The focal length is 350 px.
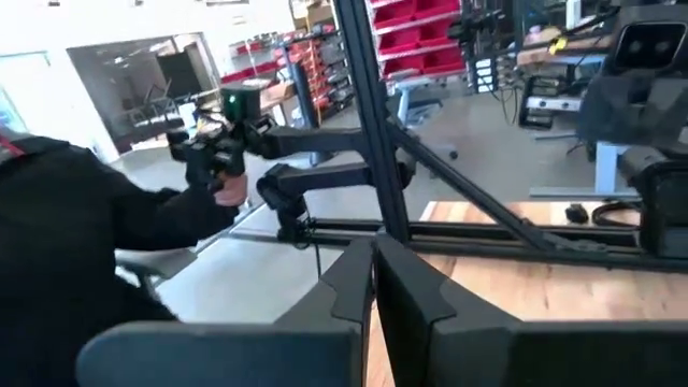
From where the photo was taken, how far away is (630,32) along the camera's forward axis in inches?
12.15

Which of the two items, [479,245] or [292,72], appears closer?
[479,245]

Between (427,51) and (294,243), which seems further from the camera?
(427,51)

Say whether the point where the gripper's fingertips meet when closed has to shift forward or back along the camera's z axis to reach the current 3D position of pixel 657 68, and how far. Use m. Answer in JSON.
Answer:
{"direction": "forward", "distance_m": 0.192}

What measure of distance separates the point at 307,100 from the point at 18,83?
10.452 ft

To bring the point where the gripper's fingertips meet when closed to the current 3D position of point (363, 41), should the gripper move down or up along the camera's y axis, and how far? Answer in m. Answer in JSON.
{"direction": "up", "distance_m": 0.229}

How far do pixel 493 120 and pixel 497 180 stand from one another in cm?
144.1

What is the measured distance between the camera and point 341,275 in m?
0.076

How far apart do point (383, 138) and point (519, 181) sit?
217.9 centimetres

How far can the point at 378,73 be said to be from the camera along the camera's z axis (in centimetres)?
49.4

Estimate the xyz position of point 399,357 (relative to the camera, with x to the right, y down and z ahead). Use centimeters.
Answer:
(1.3, 3.6, 7.7)

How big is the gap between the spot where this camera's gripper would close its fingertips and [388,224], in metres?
0.488

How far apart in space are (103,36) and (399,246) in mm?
5222

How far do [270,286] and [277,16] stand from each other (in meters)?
4.190

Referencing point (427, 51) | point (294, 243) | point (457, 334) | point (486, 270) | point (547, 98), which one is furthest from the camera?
point (427, 51)

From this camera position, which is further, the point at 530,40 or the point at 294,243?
the point at 530,40

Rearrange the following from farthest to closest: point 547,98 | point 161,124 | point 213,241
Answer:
point 161,124 > point 213,241 > point 547,98

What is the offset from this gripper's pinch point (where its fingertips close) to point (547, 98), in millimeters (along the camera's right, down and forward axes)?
(205, -118, 250)

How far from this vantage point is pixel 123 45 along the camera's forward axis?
4.080 metres

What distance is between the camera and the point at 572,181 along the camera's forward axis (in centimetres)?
219.9

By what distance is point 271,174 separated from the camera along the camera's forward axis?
2.144 ft

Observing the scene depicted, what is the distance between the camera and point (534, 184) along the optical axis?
2.288m

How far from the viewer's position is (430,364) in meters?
0.060

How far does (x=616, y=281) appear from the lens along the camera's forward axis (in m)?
0.431

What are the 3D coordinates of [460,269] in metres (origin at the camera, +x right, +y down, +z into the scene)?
(0.182, 0.114, 0.528)

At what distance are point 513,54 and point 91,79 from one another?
4444 millimetres

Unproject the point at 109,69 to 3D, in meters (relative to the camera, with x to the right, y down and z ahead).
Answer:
(-2.739, -1.474, 4.063)
